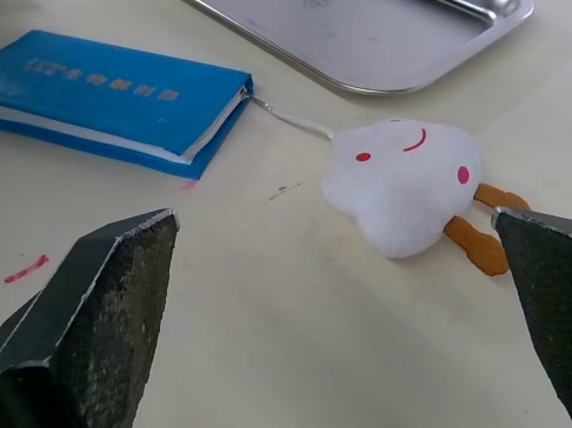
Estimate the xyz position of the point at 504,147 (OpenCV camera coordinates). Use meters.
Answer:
(0.126, -0.039, 0.263)

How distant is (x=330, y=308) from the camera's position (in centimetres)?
20.0

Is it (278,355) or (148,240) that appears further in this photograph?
(278,355)

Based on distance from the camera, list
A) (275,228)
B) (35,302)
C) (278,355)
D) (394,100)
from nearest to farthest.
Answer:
(35,302)
(278,355)
(275,228)
(394,100)

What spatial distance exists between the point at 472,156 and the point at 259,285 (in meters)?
0.12

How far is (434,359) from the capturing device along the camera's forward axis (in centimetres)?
18.2

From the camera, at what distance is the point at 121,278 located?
72 millimetres

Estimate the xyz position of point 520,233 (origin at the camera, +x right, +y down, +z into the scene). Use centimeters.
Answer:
(4.7, 0.4, 9.1)

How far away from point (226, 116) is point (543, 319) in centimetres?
21.5

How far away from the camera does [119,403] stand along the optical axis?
0.07m

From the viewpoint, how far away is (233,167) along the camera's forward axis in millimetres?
258

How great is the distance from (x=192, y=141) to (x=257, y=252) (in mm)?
71

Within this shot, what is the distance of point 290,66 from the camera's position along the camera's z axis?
32.0cm

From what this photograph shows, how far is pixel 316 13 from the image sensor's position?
379mm

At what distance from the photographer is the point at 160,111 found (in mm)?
260

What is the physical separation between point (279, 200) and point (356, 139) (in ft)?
0.17

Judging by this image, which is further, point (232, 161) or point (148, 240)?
point (232, 161)

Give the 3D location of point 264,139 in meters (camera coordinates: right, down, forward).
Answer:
(-0.013, -0.044, 0.272)

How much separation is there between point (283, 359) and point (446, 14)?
332mm

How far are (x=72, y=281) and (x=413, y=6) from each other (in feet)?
1.33

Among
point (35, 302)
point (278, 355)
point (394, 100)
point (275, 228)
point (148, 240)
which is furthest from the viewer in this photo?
point (394, 100)

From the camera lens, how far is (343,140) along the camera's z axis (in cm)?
23.0
